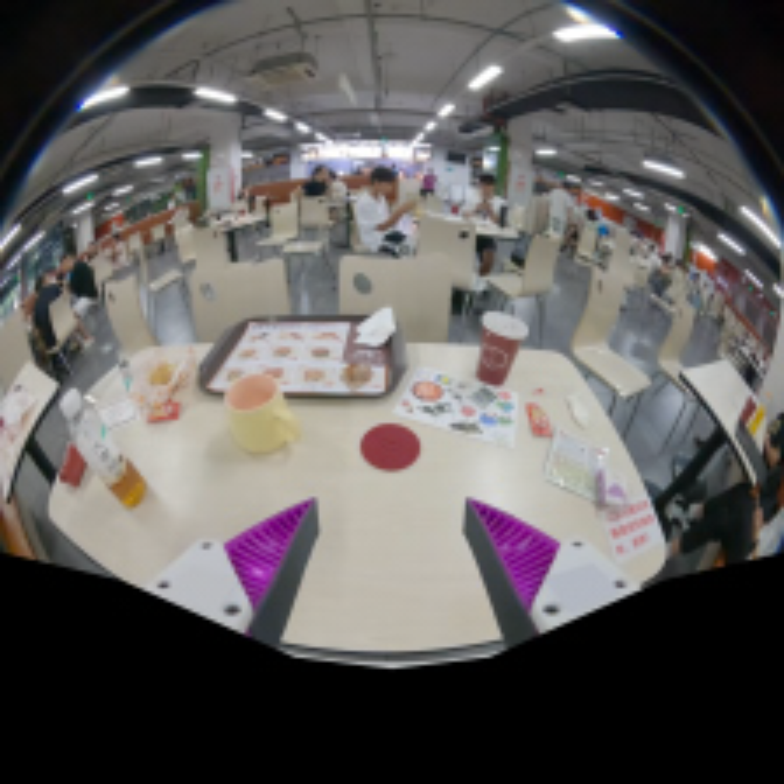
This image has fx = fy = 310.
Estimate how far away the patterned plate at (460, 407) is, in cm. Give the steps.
True size ≈ 20.4 cm
Opposite edges: (409, 390), (517, 421)
Size in pixels = √((517 - 409)² + (421 - 390)²) = 112 px
Depth = focal length × true size / size in pixels = 310 × 20.4 / 112 = 56.5 cm
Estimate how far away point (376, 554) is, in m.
0.329
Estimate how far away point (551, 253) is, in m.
1.732
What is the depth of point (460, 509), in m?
0.380
